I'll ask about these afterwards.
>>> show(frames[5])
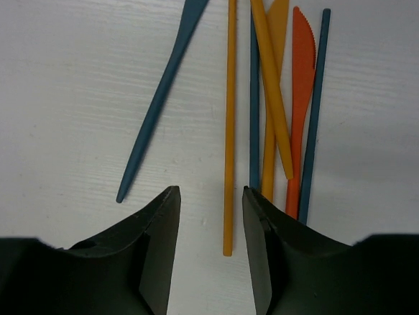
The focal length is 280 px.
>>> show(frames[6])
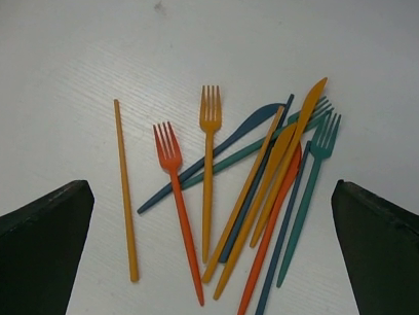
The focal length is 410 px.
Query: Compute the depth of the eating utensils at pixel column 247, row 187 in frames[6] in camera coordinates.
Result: 396 mm
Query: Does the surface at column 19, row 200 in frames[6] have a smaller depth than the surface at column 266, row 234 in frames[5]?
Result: no
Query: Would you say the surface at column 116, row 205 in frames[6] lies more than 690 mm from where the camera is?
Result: no
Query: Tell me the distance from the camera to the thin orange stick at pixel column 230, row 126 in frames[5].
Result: 183 mm
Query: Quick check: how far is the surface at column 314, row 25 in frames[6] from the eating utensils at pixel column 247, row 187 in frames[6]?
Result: 202 mm
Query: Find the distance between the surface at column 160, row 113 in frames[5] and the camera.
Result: 190 mm
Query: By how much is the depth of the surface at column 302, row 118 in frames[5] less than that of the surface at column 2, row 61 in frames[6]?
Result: 278 mm
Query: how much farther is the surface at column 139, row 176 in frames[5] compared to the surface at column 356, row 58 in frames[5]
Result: 42 mm
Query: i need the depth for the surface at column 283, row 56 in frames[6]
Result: 439 mm
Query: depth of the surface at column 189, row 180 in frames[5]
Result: 201 mm
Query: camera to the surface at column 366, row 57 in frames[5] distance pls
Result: 162 mm
